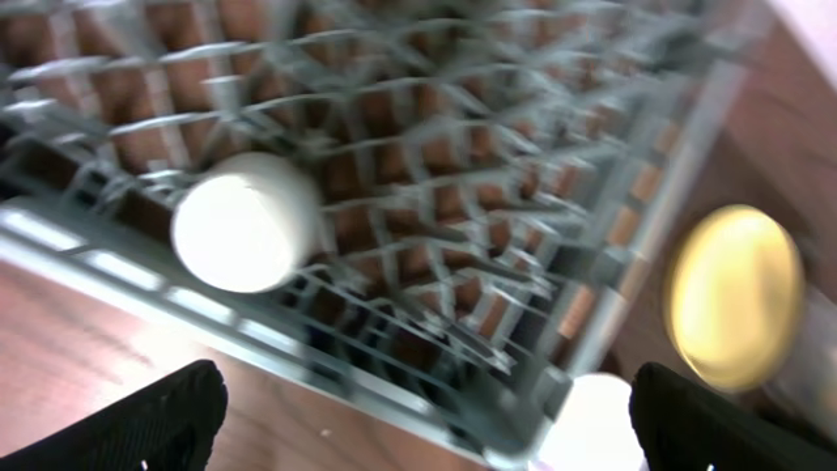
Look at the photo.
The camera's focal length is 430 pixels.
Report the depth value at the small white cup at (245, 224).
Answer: 0.197 m
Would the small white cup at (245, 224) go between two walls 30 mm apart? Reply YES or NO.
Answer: NO
